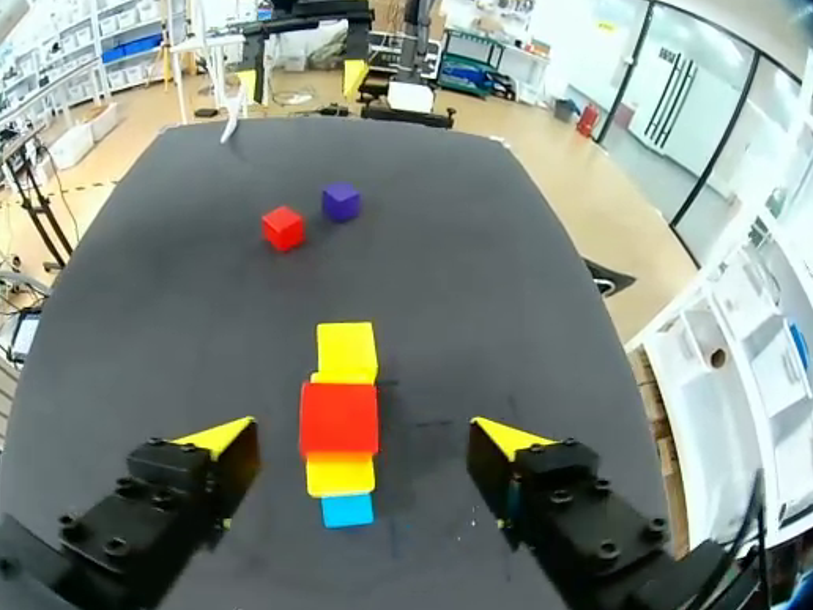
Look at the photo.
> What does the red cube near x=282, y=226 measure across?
Approximately 40 millimeters
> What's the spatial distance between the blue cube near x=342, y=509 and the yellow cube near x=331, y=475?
Approximately 53 millimeters
